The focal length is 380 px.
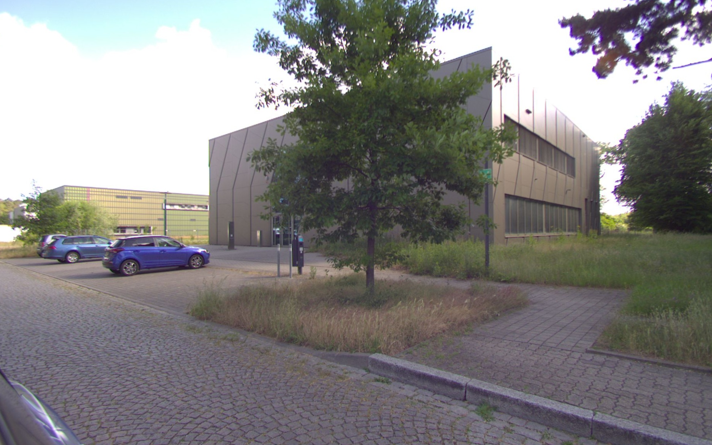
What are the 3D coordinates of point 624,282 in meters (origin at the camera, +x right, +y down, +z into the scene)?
(6.40, 1.38, 9.24)

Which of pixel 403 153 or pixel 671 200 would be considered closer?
pixel 403 153

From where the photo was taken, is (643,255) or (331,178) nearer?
(331,178)

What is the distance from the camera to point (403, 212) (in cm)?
819

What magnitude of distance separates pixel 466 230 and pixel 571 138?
2862 cm

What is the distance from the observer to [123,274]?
14099 millimetres

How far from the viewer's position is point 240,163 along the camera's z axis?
32801mm

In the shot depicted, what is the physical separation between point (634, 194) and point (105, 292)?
52.4 metres

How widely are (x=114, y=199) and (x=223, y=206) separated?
57245mm

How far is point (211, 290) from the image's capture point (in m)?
10.6

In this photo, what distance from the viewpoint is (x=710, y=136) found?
39913 mm

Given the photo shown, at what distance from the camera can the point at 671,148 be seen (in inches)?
1556

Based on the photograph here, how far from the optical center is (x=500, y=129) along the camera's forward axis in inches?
282

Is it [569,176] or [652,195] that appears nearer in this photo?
[569,176]

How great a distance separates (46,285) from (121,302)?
16.4 ft

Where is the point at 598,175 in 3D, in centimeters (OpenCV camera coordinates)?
(2517, -476, 4022)

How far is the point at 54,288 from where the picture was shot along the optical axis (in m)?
11.5

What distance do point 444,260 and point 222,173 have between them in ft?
88.7

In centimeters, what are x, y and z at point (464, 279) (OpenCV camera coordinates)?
(317, 160, 1122)

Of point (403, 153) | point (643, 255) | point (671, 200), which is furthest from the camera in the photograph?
point (671, 200)

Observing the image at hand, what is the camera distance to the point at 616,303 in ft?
23.9

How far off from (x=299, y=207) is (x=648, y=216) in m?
47.4

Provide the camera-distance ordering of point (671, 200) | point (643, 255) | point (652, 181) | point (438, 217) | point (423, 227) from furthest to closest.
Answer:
point (652, 181) > point (671, 200) > point (643, 255) > point (438, 217) > point (423, 227)
